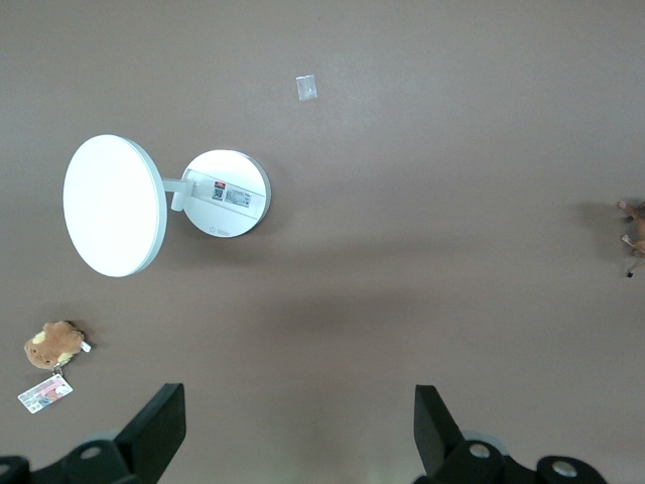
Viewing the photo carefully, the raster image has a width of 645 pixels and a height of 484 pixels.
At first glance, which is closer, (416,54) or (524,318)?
(416,54)

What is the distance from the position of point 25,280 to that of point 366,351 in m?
0.538

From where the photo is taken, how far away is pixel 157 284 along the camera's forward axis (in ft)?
1.941

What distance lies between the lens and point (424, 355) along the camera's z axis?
598mm

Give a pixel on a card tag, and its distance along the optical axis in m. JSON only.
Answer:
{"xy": [45, 393], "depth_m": 0.633}

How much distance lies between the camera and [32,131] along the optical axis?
21.67 inches

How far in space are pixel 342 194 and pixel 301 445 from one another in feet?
1.364

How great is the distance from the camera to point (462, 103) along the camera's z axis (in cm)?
52.0

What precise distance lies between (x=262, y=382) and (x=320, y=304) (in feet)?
0.535

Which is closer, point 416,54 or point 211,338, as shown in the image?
point 416,54

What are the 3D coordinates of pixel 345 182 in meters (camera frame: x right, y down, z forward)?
(0.027, -0.090, 0.548)

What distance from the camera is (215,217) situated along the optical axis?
21.06 inches

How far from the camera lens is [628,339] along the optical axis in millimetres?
580

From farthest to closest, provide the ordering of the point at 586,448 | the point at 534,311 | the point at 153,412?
1. the point at 586,448
2. the point at 534,311
3. the point at 153,412

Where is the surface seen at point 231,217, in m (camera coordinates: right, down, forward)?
(-0.129, -0.040, 0.535)

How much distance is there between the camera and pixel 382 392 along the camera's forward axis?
0.614 meters

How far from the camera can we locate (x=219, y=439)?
64.4 centimetres

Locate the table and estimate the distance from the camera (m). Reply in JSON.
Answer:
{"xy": [299, 429], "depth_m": 0.634}

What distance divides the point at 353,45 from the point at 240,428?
1.976ft
